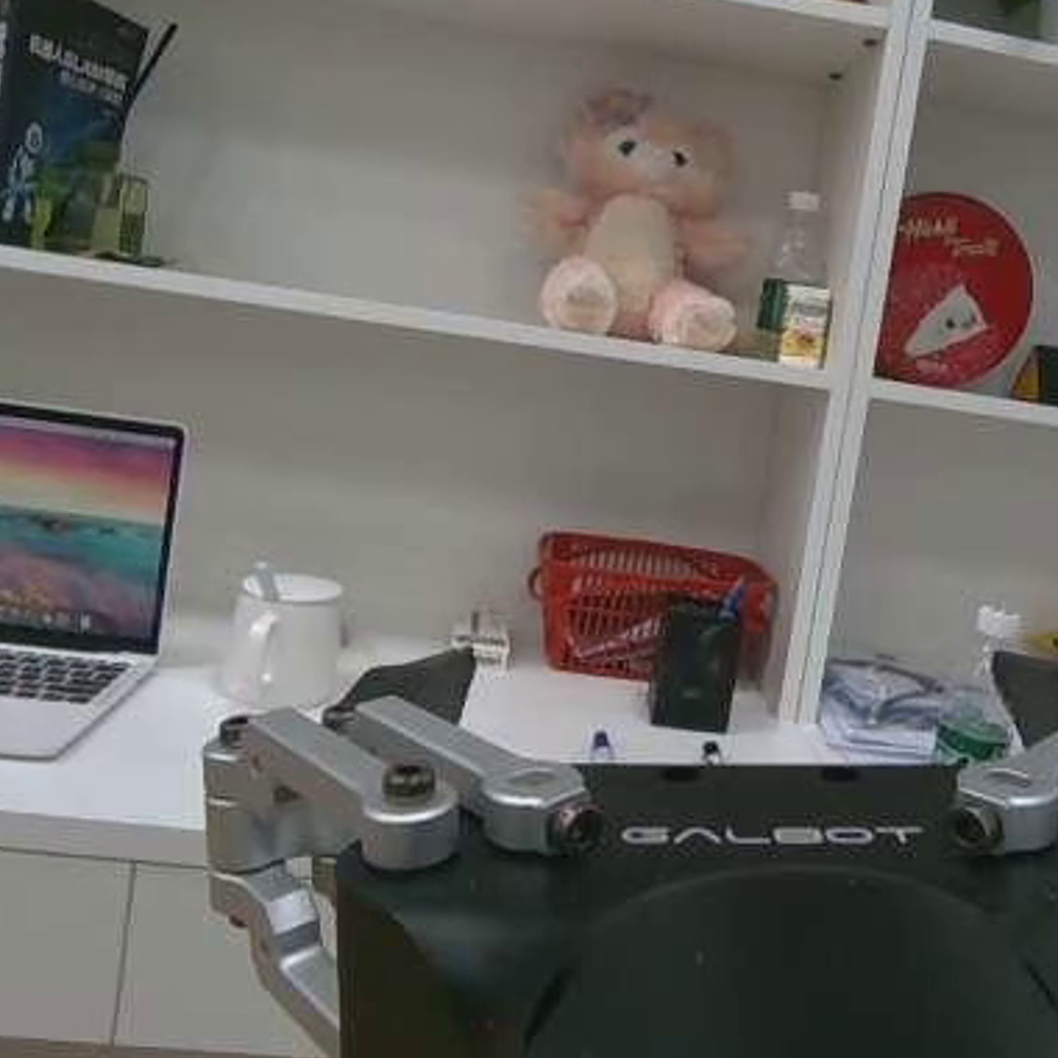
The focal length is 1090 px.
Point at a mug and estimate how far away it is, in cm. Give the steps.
Pixel: (282, 655)
Edges: (232, 641), (341, 641)
Size in the image = 341 - 232 = 109 px
Actual size ≈ 8.7 cm
Distance = focal length × actual size / size in the image = 1090 × 8.7 / 109 = 87.0 cm
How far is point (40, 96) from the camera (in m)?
1.04
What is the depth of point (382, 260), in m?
1.22
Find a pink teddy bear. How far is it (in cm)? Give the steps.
Pixel: (633, 224)
Edges: (535, 203), (734, 229)
Size in the image = √((734 - 535)² + (229 - 203)²) = 201 px
Actual size ≈ 21.1 cm
Distance = focal length × actual size / size in the image = 1090 × 21.1 / 201 = 114.4 cm
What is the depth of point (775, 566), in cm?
117.4
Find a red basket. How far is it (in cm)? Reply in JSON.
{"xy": [602, 591], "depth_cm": 109.2}
